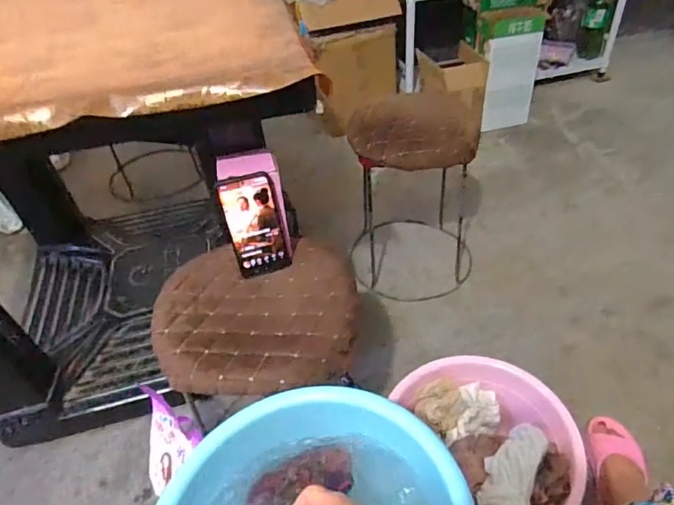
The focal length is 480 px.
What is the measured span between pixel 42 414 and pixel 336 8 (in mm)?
1538

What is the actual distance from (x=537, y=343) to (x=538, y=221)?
0.484 metres

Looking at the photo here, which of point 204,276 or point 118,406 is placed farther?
point 118,406

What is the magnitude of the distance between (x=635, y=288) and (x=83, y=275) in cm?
151.6

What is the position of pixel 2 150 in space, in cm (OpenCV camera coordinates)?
(-78.6, -23.9, 122.5)

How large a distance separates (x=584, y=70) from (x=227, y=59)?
2128mm

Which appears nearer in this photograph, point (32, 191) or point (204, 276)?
point (204, 276)

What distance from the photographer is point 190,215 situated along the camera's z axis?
147.4 centimetres

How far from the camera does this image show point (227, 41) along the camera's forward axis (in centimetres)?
71.5

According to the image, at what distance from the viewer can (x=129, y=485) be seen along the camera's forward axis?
978 millimetres

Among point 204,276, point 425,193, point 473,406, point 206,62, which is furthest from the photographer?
point 425,193

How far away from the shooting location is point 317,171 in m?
1.872

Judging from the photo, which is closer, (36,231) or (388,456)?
(388,456)

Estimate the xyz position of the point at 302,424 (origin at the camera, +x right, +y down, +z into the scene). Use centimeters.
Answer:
(-4.4, 22.6, 62.7)

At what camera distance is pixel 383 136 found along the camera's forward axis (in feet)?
3.342

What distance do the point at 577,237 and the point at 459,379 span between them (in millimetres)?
813

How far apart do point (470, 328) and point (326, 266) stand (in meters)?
0.662

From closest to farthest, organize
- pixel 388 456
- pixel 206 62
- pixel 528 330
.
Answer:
pixel 388 456 → pixel 206 62 → pixel 528 330

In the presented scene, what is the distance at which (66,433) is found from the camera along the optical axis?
103.5 centimetres

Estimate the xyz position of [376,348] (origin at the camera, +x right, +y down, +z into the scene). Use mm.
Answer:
(96, 232, 1141)

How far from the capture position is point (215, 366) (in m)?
0.638

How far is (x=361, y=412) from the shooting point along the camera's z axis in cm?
60.7

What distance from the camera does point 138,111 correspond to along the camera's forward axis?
60.1 cm
